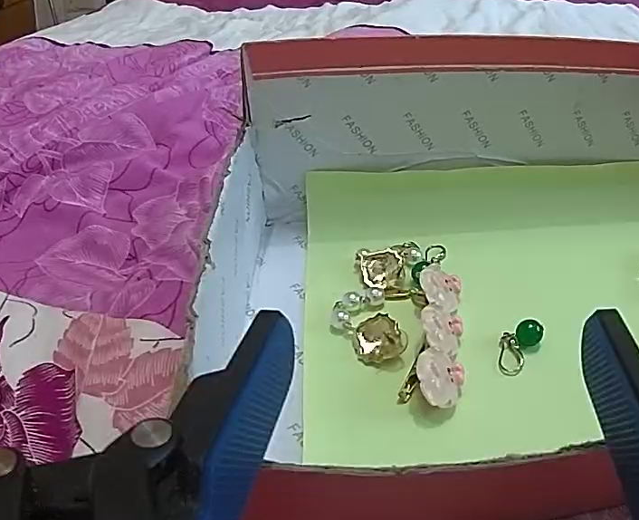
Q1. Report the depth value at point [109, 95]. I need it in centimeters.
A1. 40.1 centimetres

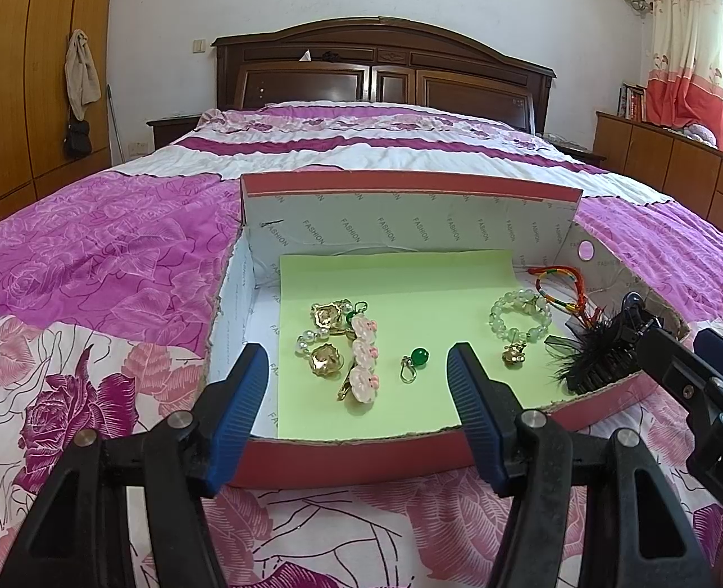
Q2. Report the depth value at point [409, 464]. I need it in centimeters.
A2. 12.1 centimetres

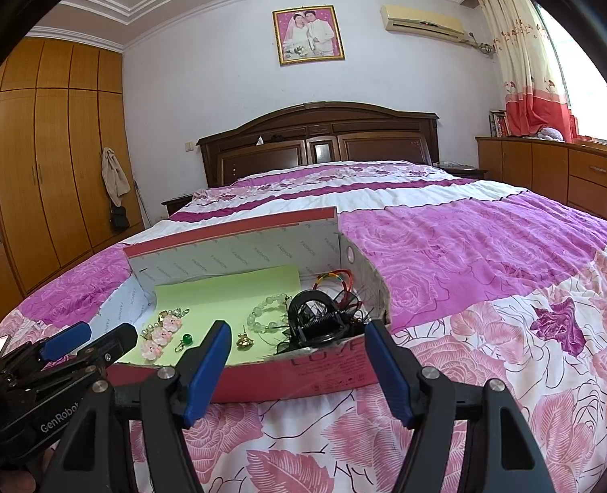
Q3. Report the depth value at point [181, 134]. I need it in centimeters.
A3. 190.6 centimetres

